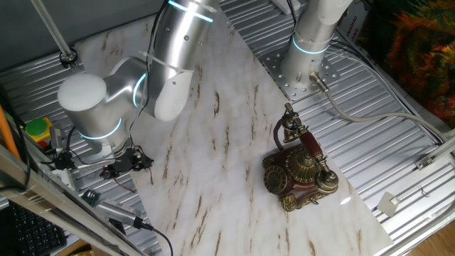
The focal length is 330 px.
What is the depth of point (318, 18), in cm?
95.4
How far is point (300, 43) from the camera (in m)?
1.072
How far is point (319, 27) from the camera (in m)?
0.985
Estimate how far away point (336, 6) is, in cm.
91.3
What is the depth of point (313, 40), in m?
1.035
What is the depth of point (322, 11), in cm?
92.2
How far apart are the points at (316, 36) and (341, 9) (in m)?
0.111
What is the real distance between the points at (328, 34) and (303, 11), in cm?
10.5
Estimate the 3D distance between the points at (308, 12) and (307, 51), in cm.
14.4
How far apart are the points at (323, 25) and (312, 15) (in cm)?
4.9
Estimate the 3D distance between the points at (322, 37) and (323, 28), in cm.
4.1
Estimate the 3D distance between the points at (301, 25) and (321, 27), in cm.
6.9
